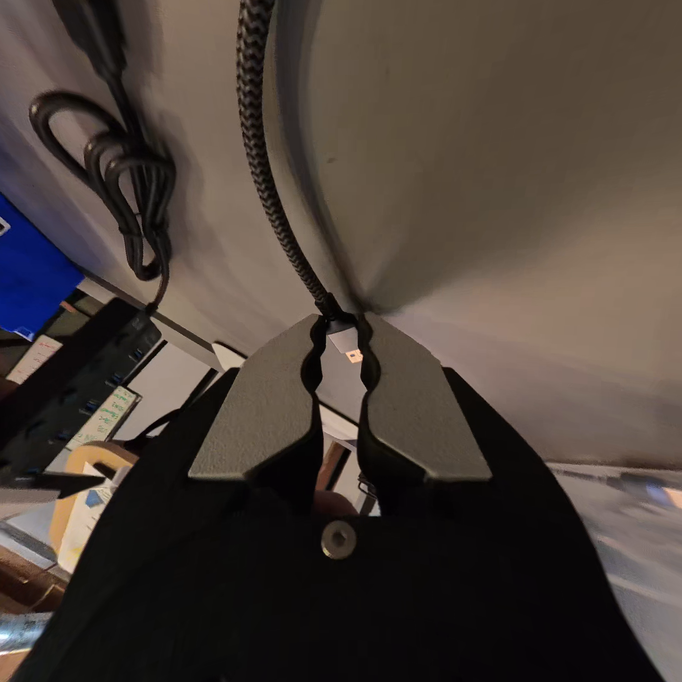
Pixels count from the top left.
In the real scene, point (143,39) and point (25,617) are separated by 3.779 meters, point to point.
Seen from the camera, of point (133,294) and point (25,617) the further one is point (25,617).
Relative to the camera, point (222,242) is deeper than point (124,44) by 0.067 meters.
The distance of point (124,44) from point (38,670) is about 0.147 meters.
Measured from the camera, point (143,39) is 0.084 meters away.
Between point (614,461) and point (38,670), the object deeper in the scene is point (614,461).
